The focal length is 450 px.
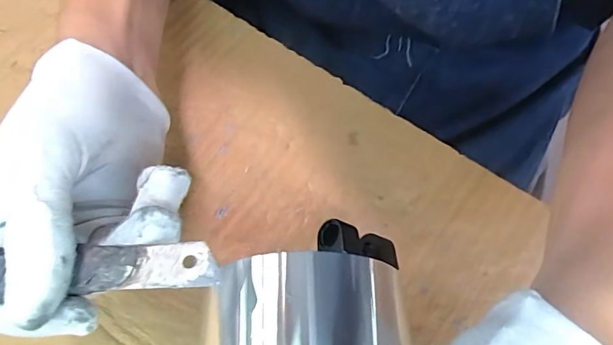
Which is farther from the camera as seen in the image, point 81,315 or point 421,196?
point 421,196

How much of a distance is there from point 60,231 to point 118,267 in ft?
0.08

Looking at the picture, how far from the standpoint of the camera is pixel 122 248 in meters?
0.16

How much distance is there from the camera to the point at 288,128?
280 mm

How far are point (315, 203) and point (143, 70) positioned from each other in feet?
0.39

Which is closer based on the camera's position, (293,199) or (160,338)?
(160,338)

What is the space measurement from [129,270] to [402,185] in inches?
6.63

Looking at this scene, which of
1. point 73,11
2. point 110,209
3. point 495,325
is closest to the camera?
point 495,325

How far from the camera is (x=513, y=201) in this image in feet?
0.89

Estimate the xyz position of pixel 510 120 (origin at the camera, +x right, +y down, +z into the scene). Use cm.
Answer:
(15.9, -3.9, 37.4)

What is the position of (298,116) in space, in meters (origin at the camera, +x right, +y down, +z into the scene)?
(-0.006, -0.035, 0.285)

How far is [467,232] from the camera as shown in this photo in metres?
0.26

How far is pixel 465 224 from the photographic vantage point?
26.3 centimetres

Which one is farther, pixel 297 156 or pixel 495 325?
pixel 297 156

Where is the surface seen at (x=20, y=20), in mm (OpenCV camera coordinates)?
(-196, -104, 298)

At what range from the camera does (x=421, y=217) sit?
0.862ft

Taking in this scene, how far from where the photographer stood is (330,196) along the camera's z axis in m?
0.26

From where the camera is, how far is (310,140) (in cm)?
27.8

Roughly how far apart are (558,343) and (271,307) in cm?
9.3

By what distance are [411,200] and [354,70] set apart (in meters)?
0.13

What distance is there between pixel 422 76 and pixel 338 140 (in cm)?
10.6

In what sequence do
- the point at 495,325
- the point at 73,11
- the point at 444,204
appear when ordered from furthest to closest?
the point at 444,204 > the point at 73,11 > the point at 495,325

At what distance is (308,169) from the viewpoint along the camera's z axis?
269 mm
